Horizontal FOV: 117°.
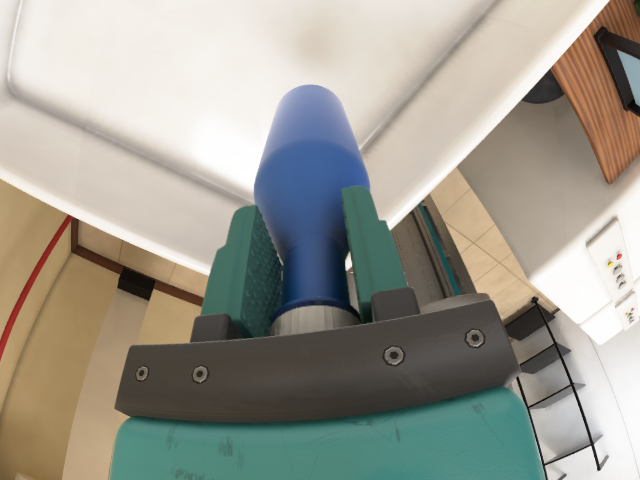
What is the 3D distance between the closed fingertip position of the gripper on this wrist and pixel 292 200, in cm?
1.6

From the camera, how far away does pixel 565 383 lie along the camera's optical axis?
2173 millimetres

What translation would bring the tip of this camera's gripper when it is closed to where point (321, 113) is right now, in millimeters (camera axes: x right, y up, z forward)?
(6, 77, 59)

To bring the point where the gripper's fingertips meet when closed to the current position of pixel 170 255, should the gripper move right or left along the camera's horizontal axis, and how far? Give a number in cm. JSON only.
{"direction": "left", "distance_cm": 18.5}

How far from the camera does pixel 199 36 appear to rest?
324 millimetres

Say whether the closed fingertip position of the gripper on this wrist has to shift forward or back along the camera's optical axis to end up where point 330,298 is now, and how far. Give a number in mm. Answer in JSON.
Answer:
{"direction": "back", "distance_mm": 33}

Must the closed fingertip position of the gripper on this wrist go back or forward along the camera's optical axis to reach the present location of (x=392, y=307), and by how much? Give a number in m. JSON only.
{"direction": "back", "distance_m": 0.057}

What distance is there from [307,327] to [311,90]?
21.2 centimetres

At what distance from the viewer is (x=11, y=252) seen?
81.8 centimetres

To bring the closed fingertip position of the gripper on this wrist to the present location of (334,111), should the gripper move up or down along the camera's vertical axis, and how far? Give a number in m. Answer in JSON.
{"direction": "up", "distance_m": 0.086}

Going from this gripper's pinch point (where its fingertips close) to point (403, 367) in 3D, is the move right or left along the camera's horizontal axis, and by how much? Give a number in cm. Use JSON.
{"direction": "right", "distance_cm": 2.1}

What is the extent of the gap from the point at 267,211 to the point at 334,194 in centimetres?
3.3

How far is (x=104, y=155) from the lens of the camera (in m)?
0.381

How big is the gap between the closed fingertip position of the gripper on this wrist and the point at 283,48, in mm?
327

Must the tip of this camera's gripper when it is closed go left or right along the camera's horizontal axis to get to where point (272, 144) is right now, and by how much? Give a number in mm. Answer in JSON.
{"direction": "left", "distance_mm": 22}

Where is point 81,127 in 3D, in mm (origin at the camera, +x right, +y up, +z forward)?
(-384, 181, 379)

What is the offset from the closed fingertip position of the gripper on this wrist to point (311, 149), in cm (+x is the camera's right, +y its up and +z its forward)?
(0.1, 4.0, 1.6)

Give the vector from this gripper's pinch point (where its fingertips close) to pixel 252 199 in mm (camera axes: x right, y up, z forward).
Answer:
(-108, 64, 380)

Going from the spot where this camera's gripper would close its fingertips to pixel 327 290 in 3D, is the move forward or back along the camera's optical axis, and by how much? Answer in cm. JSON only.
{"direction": "back", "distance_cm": 2.7}

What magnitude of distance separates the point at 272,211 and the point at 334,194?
2.9 centimetres
